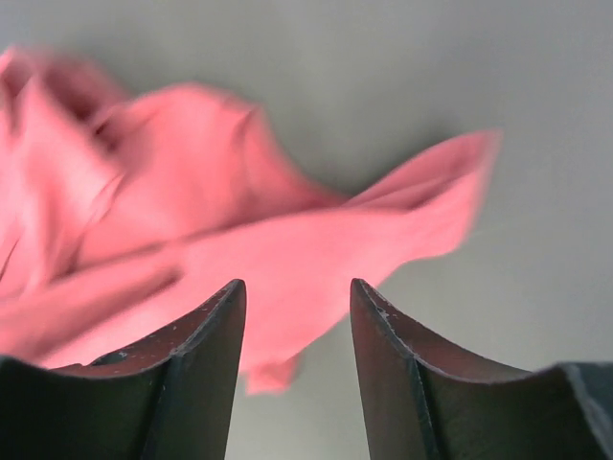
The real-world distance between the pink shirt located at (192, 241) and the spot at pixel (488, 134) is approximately 22 cm.
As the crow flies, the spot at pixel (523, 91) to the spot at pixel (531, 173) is 5 cm.
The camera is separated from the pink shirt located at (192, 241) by 28 cm.
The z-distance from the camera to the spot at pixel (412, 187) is 26 cm.
